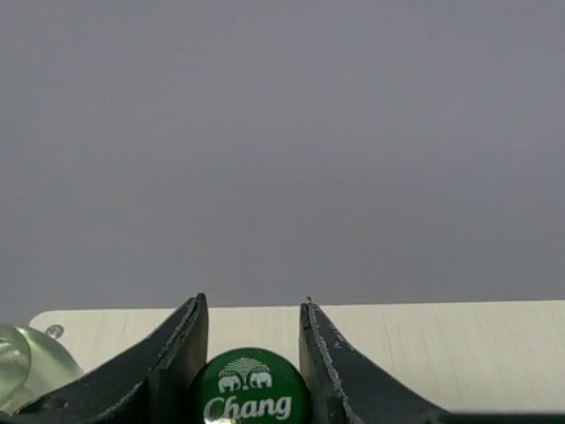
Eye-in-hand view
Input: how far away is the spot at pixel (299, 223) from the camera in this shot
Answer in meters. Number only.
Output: 0.36
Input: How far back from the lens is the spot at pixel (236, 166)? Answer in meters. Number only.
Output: 0.33
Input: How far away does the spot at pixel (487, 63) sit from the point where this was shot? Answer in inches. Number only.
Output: 11
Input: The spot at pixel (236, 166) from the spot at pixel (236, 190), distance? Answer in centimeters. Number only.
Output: 2
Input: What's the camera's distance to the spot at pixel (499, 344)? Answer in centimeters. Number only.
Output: 32
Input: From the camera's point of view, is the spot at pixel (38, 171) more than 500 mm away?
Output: No
